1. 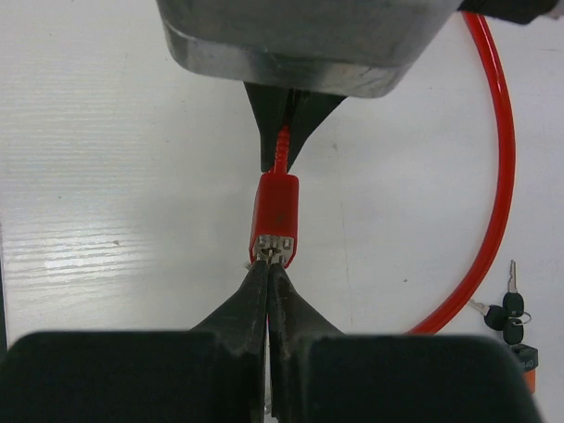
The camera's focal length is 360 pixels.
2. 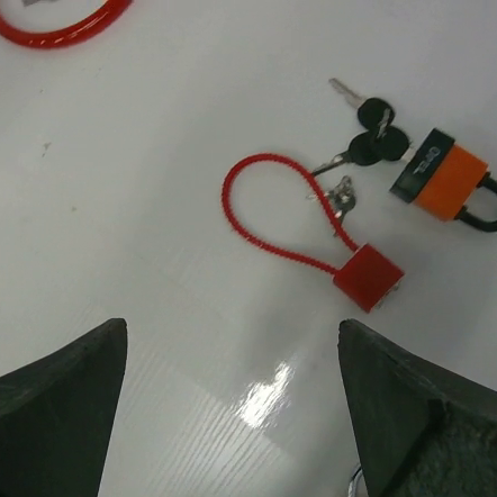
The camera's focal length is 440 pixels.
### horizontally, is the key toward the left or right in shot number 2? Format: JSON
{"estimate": "right"}

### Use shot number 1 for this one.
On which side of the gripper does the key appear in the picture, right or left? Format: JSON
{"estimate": "right"}

